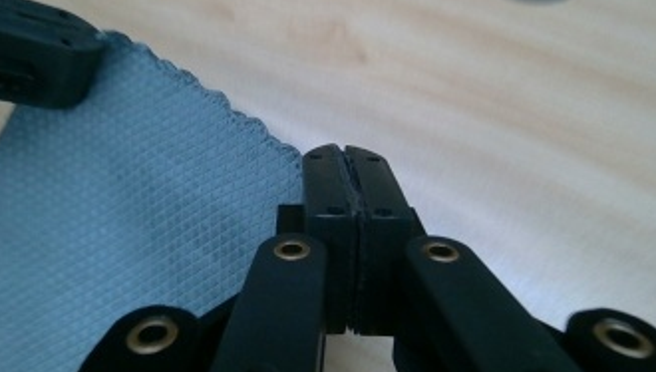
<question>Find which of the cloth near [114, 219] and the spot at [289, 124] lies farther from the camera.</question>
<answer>the spot at [289, 124]</answer>
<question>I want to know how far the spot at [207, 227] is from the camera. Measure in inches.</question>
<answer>4.3 inches</answer>
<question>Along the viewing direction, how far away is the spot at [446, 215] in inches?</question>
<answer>6.1 inches</answer>
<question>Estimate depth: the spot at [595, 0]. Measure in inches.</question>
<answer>7.7 inches</answer>
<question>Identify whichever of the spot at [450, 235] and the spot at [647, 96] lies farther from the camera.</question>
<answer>the spot at [647, 96]</answer>
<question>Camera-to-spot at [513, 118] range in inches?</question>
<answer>6.7 inches</answer>
